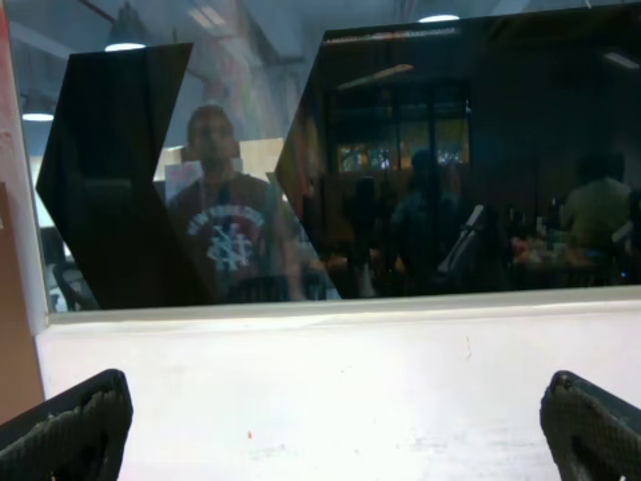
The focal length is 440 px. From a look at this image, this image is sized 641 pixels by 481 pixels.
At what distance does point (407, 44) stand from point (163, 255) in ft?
1.705

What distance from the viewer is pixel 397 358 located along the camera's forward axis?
673 millimetres

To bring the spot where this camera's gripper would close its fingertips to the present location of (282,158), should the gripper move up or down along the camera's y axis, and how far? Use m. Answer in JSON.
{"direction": "up", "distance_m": 0.166}

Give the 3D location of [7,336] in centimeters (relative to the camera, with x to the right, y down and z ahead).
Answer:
(-47.4, 14.5, 66.4)

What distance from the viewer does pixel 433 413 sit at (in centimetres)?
67.9

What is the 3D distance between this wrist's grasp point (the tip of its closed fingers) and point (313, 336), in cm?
59.8

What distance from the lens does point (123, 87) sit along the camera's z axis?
2.322ft

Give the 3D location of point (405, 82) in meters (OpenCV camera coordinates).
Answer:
(0.131, -0.243, 0.662)

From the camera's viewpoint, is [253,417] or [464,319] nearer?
[464,319]

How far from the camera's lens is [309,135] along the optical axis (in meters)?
0.690

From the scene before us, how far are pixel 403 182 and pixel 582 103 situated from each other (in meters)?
0.290

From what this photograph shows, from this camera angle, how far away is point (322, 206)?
0.703m

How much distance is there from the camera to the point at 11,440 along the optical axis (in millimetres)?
68

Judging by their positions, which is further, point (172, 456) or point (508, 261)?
point (172, 456)

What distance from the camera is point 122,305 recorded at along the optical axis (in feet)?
2.485

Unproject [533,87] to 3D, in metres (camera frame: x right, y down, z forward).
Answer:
(0.321, -0.231, 0.641)

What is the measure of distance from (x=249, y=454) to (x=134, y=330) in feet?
0.914

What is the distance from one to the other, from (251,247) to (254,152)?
155 mm

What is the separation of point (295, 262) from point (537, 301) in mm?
385

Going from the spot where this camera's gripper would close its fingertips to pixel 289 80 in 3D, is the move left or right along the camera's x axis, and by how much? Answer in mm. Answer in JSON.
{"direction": "left", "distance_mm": 51}

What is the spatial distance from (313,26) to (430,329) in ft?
1.640

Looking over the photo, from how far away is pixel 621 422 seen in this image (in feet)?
0.227

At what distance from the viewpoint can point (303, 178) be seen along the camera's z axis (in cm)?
70.0

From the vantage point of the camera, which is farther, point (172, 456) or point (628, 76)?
point (172, 456)

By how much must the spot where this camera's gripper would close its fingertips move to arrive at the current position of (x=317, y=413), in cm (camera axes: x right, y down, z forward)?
(-0.7, 24.5, 60.2)
